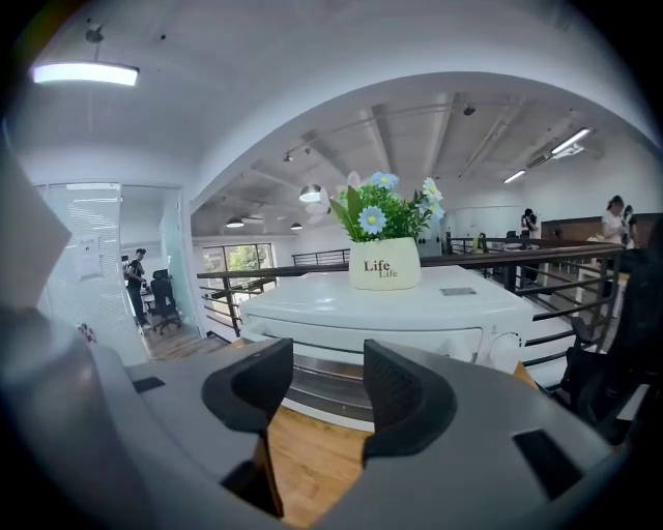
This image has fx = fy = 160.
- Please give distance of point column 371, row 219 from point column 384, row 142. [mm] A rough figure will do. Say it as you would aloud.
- Four thousand four hundred eighty-eight millimetres.
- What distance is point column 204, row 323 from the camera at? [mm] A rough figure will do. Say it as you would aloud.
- Two thousand one hundred twenty-five millimetres.
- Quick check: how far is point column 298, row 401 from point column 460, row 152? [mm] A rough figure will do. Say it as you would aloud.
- Five thousand six hundred sixty-eight millimetres.
